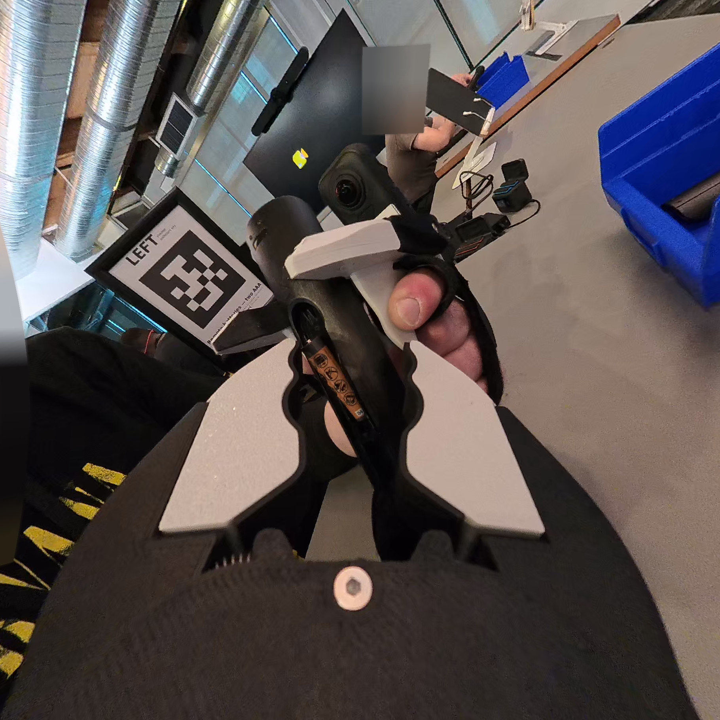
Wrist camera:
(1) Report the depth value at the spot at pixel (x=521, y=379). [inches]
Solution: 12.1 inches
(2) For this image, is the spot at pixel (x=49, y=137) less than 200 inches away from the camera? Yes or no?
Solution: yes
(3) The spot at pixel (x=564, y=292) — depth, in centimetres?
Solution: 35.0 centimetres
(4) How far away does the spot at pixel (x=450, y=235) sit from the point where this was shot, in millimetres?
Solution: 821 millimetres
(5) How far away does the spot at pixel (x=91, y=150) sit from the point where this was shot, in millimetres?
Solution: 3195 millimetres
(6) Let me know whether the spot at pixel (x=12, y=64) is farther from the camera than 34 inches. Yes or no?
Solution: yes
